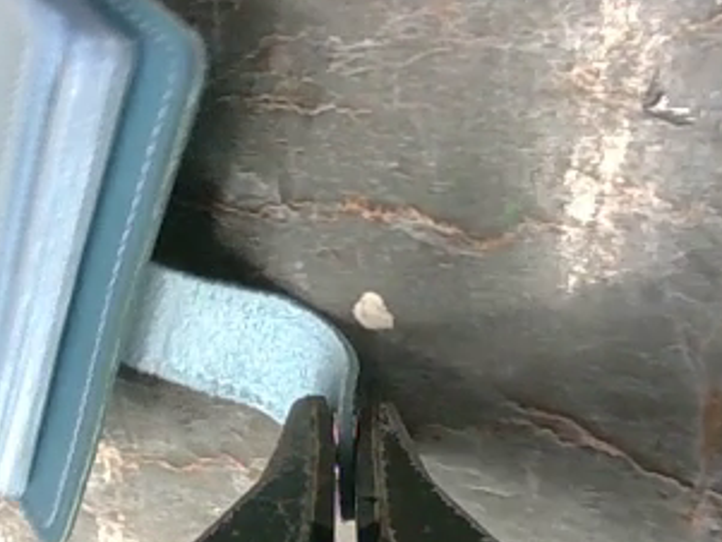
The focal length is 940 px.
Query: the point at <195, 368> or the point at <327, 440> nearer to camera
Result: The point at <327, 440>
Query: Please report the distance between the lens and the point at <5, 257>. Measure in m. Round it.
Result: ~0.15 meters
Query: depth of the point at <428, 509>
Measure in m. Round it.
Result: ~0.10 meters
